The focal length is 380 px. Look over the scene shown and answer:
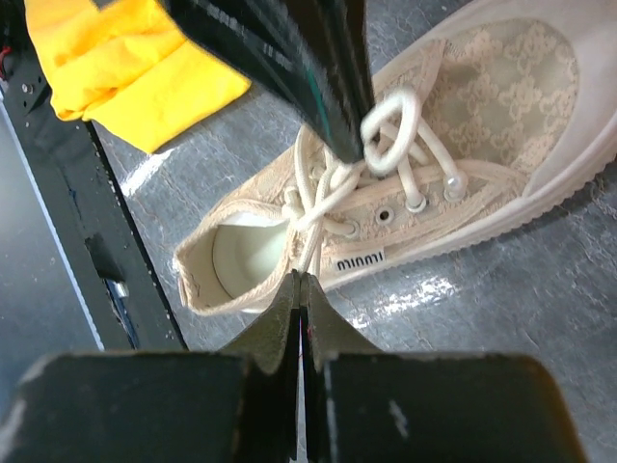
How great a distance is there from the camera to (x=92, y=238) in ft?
1.247

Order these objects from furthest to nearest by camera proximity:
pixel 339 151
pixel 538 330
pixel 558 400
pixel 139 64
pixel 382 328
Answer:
pixel 139 64 → pixel 382 328 → pixel 538 330 → pixel 339 151 → pixel 558 400

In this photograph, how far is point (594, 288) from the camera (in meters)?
0.182

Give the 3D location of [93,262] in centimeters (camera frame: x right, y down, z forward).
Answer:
(-22.0, 3.1, 38.6)

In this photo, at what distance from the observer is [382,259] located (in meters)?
0.174

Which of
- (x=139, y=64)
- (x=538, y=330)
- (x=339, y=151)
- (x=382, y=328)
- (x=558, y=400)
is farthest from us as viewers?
(x=139, y=64)

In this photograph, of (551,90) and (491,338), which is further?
(491,338)

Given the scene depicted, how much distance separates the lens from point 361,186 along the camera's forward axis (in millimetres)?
168

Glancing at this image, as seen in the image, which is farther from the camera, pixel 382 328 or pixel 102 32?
pixel 102 32

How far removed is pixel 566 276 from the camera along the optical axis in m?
0.187

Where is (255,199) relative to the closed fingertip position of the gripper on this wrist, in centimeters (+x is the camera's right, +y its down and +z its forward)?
(-2.2, -3.7, 3.0)

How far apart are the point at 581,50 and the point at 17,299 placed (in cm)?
60.9

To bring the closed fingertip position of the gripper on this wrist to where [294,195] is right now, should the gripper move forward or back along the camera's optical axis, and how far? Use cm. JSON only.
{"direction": "forward", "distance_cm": 2.0}

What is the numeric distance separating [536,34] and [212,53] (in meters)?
0.119

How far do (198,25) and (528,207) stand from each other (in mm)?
146

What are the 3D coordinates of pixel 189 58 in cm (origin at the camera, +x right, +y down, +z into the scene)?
(-8.2, -12.3, 26.4)

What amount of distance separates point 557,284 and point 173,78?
27.6cm

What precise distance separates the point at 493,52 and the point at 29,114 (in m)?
0.461

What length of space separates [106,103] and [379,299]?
260 mm

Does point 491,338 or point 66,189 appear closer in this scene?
point 491,338

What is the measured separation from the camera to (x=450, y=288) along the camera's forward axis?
0.216 m

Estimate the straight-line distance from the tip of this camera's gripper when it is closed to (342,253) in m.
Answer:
0.034

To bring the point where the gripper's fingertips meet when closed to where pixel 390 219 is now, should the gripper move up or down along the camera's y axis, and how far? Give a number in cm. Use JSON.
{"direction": "up", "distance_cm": 2.7}

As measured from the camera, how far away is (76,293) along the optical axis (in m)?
0.413

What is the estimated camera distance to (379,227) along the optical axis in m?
0.168

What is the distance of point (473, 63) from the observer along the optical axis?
0.157m

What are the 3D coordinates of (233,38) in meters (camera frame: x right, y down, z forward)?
(-0.025, -0.066, 0.127)
